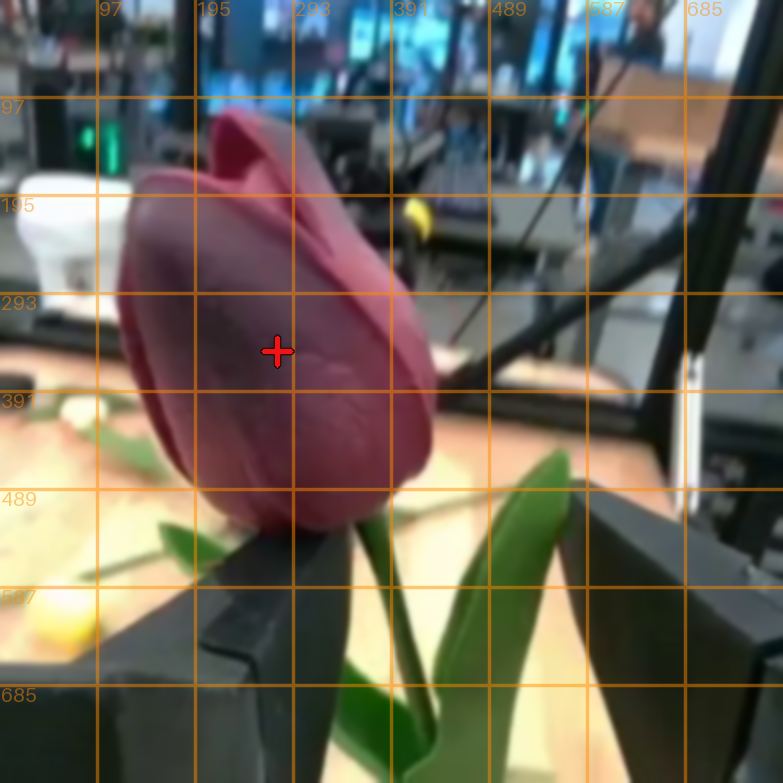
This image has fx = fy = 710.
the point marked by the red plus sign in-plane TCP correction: 0.9in left, 1.3in up
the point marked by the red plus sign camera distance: 3.1in
